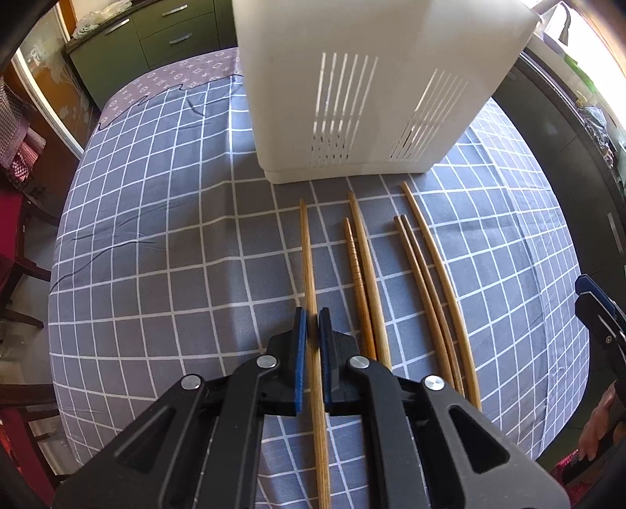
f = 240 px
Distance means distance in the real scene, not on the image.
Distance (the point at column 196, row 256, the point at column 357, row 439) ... 151 mm
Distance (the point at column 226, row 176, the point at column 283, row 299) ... 96 mm
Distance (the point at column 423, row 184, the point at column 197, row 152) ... 181 mm
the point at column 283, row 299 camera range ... 136 mm
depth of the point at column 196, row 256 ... 140 mm
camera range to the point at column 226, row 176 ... 158 mm
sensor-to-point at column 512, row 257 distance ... 157 mm
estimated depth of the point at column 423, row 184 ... 169 mm
